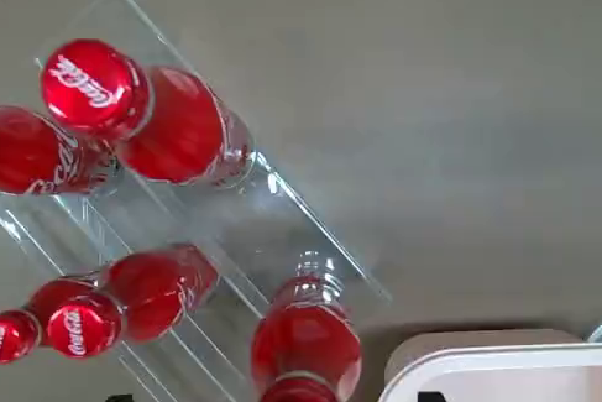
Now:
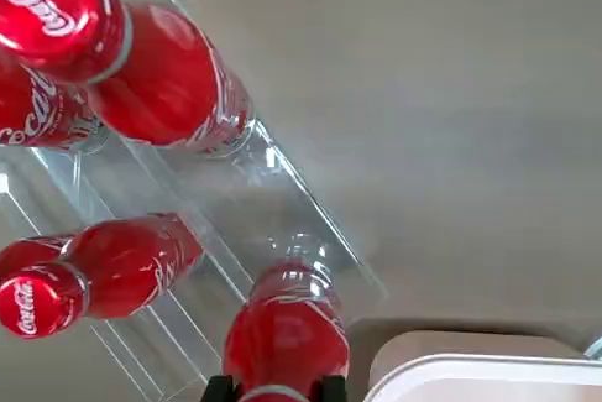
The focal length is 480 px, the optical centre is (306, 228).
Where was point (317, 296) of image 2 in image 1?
[329, 301]
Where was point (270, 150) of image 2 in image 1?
[271, 177]
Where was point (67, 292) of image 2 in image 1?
[108, 316]
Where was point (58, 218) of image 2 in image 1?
[79, 258]
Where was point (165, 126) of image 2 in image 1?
[182, 167]
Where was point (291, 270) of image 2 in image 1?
[303, 283]
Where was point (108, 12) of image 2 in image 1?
[137, 84]
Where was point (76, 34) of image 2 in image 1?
[114, 104]
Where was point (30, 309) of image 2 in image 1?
[79, 333]
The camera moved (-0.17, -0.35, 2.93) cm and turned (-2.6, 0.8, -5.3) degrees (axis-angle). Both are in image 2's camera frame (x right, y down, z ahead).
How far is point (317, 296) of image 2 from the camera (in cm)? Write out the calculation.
Same point in image 1: (329, 301)
Lens distortion: small
With the camera's turn undone = (329, 301) rotated by (2.6, -0.8, 5.3) degrees = (316, 280)
Shift in y = 280 - 296 = -16 px
Pixels from centre = 280 - 228 = 52 px
Depth = (focal length * move down - pixels from centre * move ahead) / shift = (480 * (-0.35) - 52 * 2.93) / (-16) = (-168 - 152.36) / (-16) = -320.36 / (-16) = 20.0 cm
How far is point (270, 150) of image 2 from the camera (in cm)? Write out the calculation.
Same point in image 1: (271, 177)
Lens distortion: small
With the camera's turn undone = (271, 177) rotated by (2.6, -0.8, 5.3) degrees = (270, 151)
Shift in y = 151 - 150 = 1 px, too small to triangulate
Depth by eye ≈ 43.7 cm
